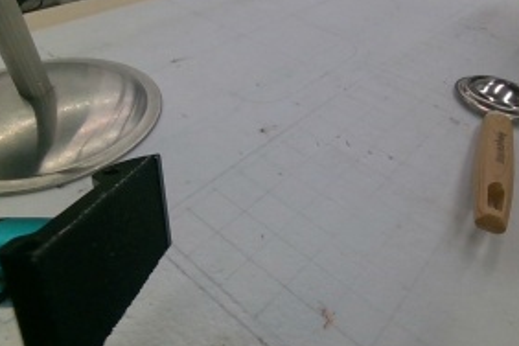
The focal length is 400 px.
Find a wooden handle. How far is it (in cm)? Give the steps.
Position in the image: (492, 175)
Edges: (475, 173), (512, 173)
Apparent span = 512 - 475 = 37 px
Real span ≈ 2.1 cm
Depth = focal length · real span / apparent span = 400 · 2.1 / 37 = 22.7 cm
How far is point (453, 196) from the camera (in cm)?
25.1
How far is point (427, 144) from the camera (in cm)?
28.7
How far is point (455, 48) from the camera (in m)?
0.409
